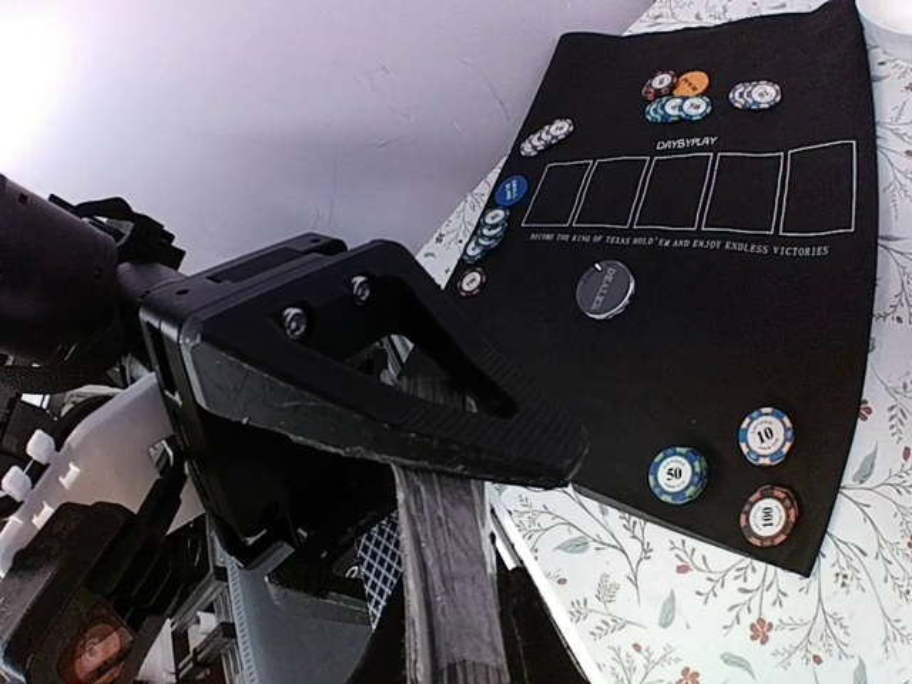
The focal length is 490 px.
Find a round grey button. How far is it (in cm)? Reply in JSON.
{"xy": [606, 284], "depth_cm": 45.1}
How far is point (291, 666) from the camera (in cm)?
52.9
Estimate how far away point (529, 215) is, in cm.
57.5
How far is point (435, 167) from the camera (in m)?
0.707
